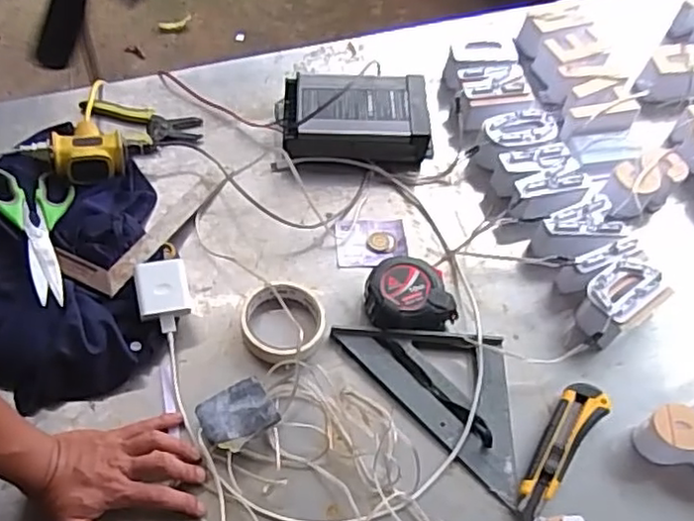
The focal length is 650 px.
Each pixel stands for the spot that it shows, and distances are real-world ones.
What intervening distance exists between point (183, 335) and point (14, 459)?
0.764ft

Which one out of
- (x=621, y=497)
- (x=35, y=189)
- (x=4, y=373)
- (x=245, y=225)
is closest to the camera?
(x=4, y=373)

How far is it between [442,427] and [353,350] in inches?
4.63

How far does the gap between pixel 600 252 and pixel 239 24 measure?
6.169 ft

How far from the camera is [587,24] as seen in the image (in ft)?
3.302

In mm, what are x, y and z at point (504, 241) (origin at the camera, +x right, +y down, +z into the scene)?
(192, -22, 876)

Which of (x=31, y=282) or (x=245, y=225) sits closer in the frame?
(x=31, y=282)

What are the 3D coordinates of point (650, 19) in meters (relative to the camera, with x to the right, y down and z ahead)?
(0.418, -0.336, 1.050)

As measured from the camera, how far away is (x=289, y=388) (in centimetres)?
66.8

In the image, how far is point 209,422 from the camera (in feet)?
2.000

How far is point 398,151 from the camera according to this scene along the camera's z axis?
86.1cm

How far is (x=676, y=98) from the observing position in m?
0.965

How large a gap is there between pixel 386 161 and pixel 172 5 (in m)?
1.713

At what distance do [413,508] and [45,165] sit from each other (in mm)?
562

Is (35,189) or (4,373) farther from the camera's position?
(35,189)

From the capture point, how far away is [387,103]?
0.871 meters

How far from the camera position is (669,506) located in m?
0.672

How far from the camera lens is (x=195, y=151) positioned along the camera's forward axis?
831mm

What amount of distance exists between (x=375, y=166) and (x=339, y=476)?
0.405m

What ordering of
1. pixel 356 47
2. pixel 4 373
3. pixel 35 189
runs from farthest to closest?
pixel 356 47 > pixel 35 189 > pixel 4 373

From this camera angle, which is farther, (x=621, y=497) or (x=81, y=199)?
(x=81, y=199)

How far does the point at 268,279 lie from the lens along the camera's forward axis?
730 mm

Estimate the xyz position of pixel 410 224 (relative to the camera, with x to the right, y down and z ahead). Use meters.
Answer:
(0.072, -0.042, 0.820)
